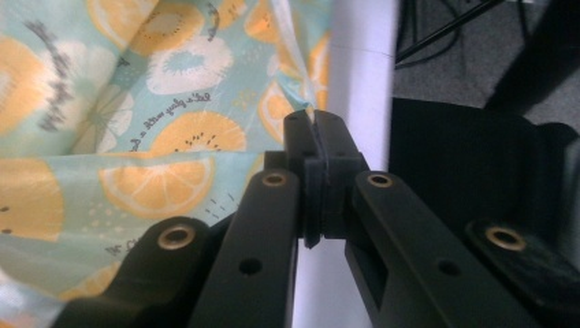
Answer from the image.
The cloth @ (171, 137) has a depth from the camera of 5.3 in.
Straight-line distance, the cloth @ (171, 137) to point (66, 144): 1.8 in.
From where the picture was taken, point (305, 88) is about 5.3 in away.
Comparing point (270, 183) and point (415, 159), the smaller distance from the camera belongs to point (270, 183).
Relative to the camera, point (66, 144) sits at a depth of 5.1 in.
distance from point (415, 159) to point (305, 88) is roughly 7.2 in
